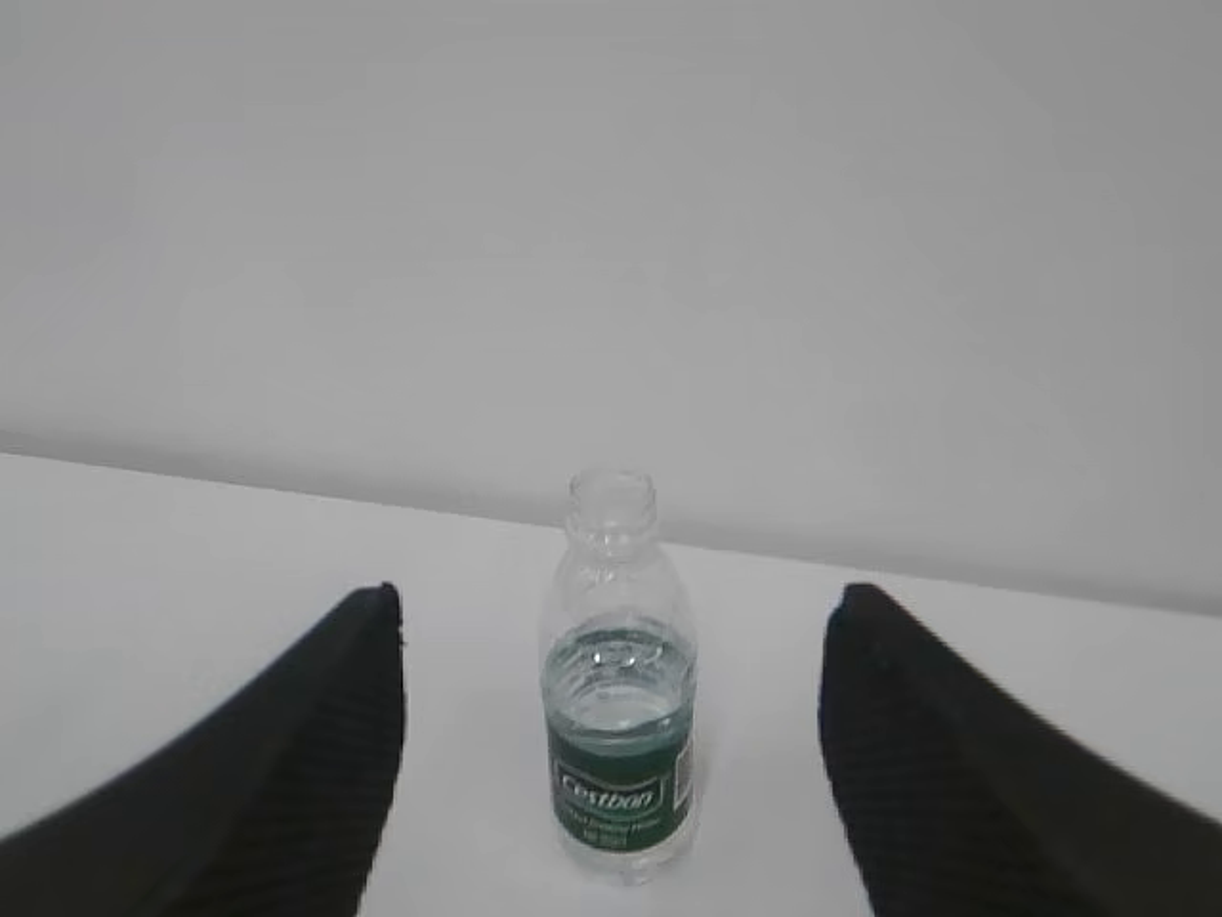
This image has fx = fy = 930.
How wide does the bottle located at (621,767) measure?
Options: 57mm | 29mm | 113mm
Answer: 57mm
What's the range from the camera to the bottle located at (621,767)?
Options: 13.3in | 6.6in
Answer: 13.3in
